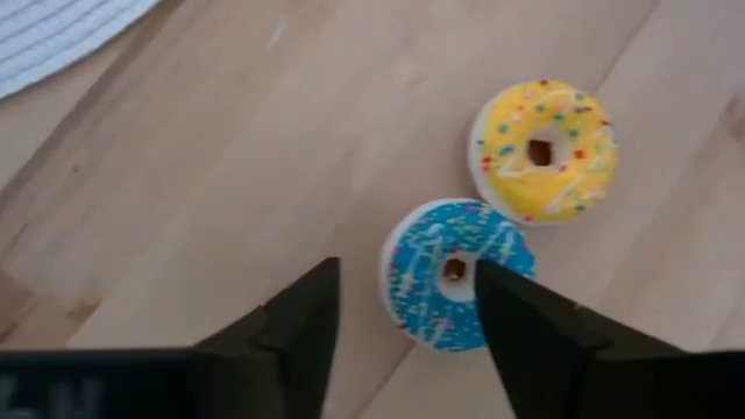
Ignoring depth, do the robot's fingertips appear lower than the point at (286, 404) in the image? no
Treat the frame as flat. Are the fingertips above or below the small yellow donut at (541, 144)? below
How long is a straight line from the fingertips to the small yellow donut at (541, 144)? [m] 0.063
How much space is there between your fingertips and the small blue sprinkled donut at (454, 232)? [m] 0.019
